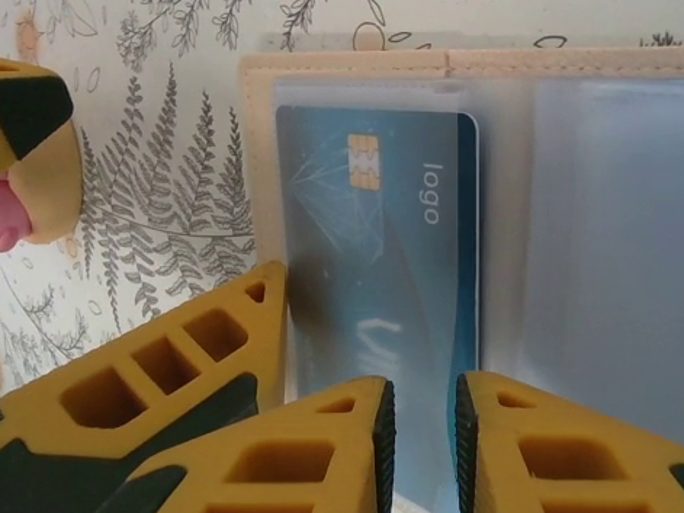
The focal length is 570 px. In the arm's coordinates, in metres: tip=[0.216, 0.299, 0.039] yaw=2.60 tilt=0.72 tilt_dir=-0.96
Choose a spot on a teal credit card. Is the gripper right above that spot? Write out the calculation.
Teal credit card: at (378, 239)
Spot straight below the gripper: (489, 358)
Error right in the picture ≈ -0.025 m
Error up in the picture ≈ 0.020 m
Picture right, in the arm's axes = (cos(yaw), sin(yaw)) = (cos(2.60), sin(2.60)) = (-0.857, 0.516)
Picture up, in the arm's axes = (-sin(yaw), cos(yaw)) = (-0.516, -0.857)
Move = error right × picture right + error up × picture up = -0.025 × (-0.857, 0.516) + 0.020 × (-0.516, -0.857) = (0.011, -0.030) m
New position = tip + move = (0.216, 0.299) + (0.011, -0.030) = (0.227, 0.269) m
Length of the move = √(0.011² + (-0.030)²) = 0.032 m
Lined up (within 0.02 m)? 0.032 ≥ 0.02, so no
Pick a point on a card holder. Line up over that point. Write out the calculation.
Card holder: at (349, 61)
Spot straight below the gripper: (489, 358)
Error right in the picture ≈ -0.039 m
Error up in the picture ≈ 0.056 m
Picture right, in the arm's axes = (cos(yaw), sin(yaw)) = (cos(2.60), sin(2.60)) = (-0.857, 0.516)
Picture up, in the arm's axes = (-sin(yaw), cos(yaw)) = (-0.516, -0.857)
Move = error right × picture right + error up × picture up = -0.039 × (-0.857, 0.516) + 0.056 × (-0.516, -0.857) = (0.005, -0.068) m
New position = tip + move = (0.216, 0.299) + (0.005, -0.068) = (0.221, 0.231) m
Length of the move = √(0.005² + (-0.068)²) = 0.068 m
Lined up already (within 0.02 m)? 0.068 ≥ 0.02, so no
